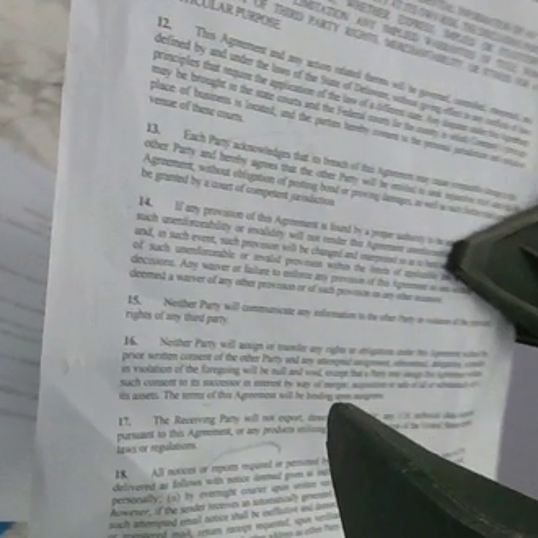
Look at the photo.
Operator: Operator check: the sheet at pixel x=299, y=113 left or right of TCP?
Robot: right
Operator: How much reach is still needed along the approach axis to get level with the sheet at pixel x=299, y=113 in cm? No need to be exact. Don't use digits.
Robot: eleven centimetres
